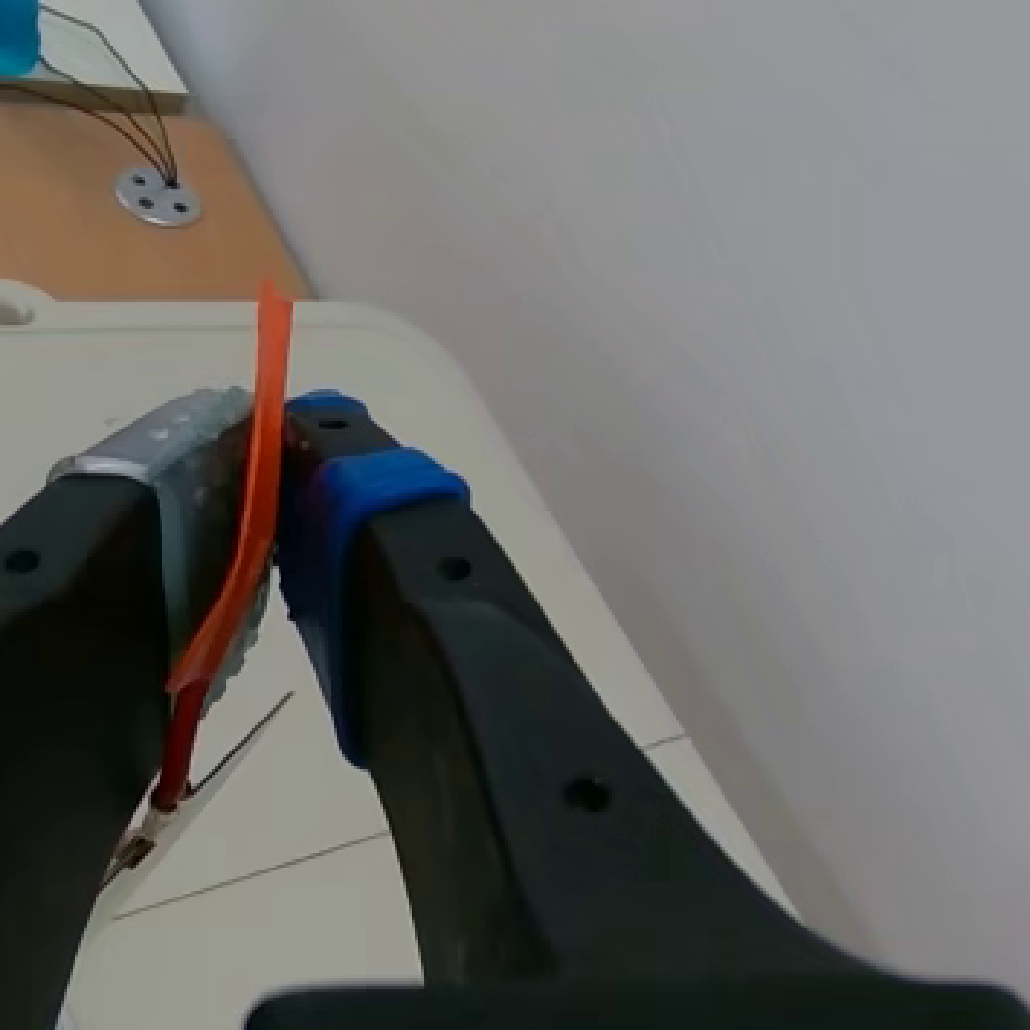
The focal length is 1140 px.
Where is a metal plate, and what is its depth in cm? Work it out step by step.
Location: (163, 201)
Edges: (116, 180), (198, 218)
Size in the image = √((198 - 116)² + (218 - 180)²) = 90 px
Actual size ≈ 7.4 cm
Distance = focal length × actual size / size in the image = 1140 × 7.4 / 90 = 93.7 cm
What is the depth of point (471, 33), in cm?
77.2
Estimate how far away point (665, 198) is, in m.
0.656
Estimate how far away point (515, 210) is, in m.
0.758
